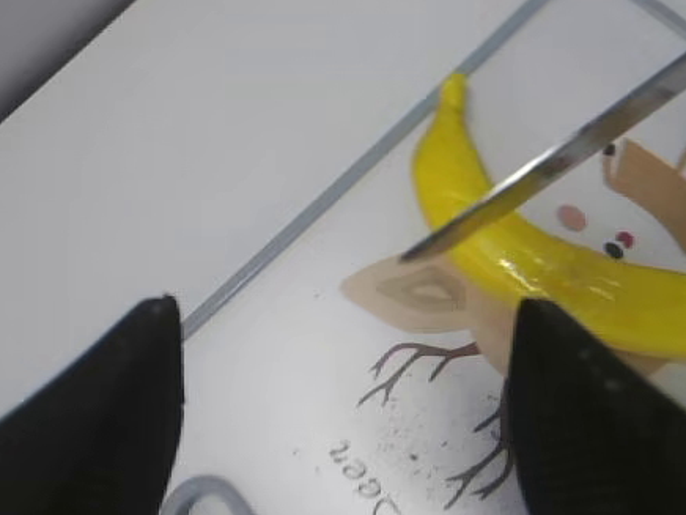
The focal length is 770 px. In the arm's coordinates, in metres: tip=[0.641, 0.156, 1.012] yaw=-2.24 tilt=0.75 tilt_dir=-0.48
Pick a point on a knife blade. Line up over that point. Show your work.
Knife blade: pixel (609, 128)
Going straight down, the gripper lands at: (429, 424)
Gap right in the image ≈ 0.089 m
Gap up in the image ≈ 0.129 m
Image right, in the arm's axes = (cos(yaw), sin(yaw)) = (cos(-2.24), sin(-2.24)) = (-0.620, -0.784)
Image up, in the arm's axes = (-sin(yaw), cos(yaw)) = (0.784, -0.620)
Move = gap right × image right + gap up × image up = 0.089 × (-0.620, -0.784) + 0.129 × (0.784, -0.620) = (0.046, -0.150) m
Target = tip + move = (0.641, 0.156) + (0.046, -0.150) = (0.687, 0.006) m
Distance to move = √(0.046² + (-0.150)²) = 0.157 m
Lined up before moving (within 0.02 m)? 0.157 ≥ 0.02, so no
